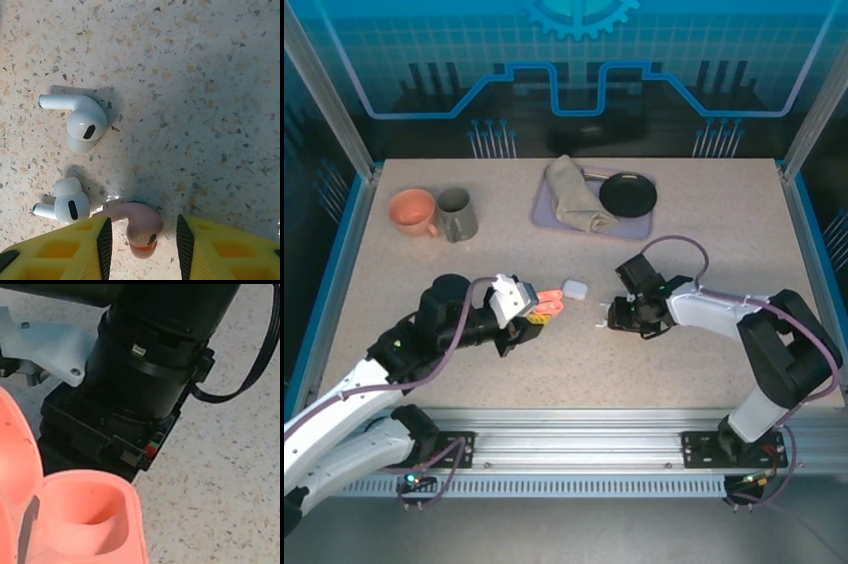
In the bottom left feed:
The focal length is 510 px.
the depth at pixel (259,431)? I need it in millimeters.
423 millimeters
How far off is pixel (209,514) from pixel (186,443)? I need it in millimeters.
65 millimeters
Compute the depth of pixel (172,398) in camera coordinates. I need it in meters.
0.286 meters
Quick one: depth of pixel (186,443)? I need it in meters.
0.411 meters
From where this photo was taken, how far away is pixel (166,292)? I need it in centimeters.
24.4 centimeters
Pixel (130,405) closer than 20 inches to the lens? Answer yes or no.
Yes
